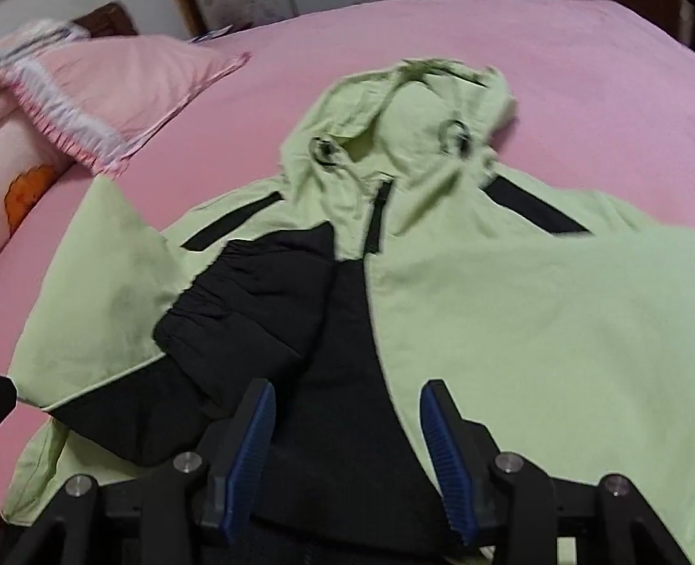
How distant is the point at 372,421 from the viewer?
0.199 metres

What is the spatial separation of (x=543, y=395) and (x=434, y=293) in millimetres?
98

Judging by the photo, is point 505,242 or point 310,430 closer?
point 310,430

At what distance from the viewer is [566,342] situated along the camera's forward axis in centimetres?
20.5

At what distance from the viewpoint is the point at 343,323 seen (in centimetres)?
24.0

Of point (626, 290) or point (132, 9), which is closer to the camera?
point (626, 290)

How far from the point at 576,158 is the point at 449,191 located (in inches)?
5.95

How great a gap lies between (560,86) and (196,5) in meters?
2.329

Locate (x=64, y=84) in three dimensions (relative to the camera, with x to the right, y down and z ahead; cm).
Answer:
(-56.5, -39.9, 53.3)

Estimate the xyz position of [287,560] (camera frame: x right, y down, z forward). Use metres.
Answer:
(-0.032, 0.146, 0.160)

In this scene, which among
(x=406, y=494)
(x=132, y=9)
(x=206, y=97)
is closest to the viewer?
(x=406, y=494)

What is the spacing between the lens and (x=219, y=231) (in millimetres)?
340

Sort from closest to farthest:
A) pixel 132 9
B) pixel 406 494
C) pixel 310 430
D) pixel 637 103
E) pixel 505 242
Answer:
pixel 406 494
pixel 310 430
pixel 505 242
pixel 637 103
pixel 132 9

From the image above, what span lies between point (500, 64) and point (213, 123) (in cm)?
49.3

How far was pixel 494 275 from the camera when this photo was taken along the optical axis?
245 mm

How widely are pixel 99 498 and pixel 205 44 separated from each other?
66.82 inches

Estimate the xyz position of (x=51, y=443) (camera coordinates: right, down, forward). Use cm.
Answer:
(-24.2, 13.0, 22.1)

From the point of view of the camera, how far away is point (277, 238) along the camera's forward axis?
0.917 feet

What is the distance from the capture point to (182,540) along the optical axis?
0.052 meters

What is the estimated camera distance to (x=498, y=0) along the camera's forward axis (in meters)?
0.896

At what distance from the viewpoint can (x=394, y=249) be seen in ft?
0.928

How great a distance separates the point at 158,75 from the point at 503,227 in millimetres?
856

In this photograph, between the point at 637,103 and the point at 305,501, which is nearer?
the point at 305,501
